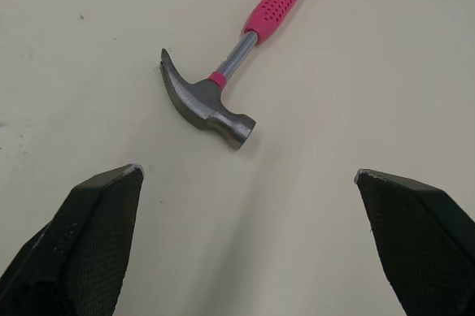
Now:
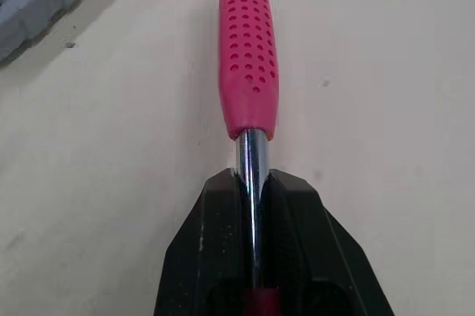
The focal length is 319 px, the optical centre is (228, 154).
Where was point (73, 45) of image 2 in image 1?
out of view
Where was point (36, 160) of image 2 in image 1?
out of view
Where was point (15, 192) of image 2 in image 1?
out of view
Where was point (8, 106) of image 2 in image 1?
out of view
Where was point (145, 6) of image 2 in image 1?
out of view
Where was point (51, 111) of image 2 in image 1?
out of view
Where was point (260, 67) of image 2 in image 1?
moved
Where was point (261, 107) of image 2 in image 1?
moved
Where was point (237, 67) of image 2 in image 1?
moved
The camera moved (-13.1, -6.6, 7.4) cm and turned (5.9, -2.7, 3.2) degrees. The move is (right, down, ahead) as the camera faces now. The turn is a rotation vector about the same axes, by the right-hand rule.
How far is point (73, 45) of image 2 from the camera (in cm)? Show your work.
Match in image 1: out of view, so can't triangulate
Depth by eye ≈ 14.9 cm
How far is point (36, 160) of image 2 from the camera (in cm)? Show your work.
Match in image 1: out of view, so can't triangulate
Depth by eye ≈ 12.2 cm
